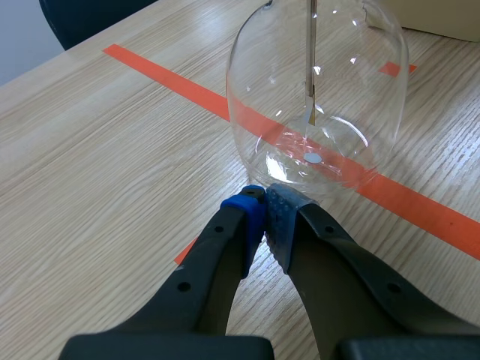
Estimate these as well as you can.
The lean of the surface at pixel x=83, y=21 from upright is 32°.
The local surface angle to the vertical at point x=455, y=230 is 89°.
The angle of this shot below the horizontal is 50°.
